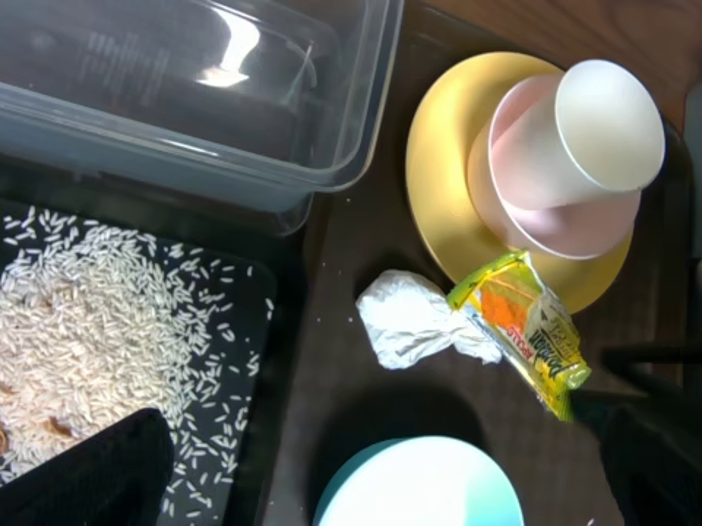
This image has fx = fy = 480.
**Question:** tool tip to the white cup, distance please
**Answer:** 0.21 m

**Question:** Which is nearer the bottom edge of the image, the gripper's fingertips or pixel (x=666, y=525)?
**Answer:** Pixel (x=666, y=525)

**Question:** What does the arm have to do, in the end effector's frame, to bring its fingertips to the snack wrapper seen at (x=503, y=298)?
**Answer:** 0.07 m to the right, 0.07 m down, 0.17 m forward

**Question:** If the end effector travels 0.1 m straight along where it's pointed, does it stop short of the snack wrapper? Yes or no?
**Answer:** Yes

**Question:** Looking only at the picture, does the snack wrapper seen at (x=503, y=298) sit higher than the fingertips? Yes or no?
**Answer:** Yes

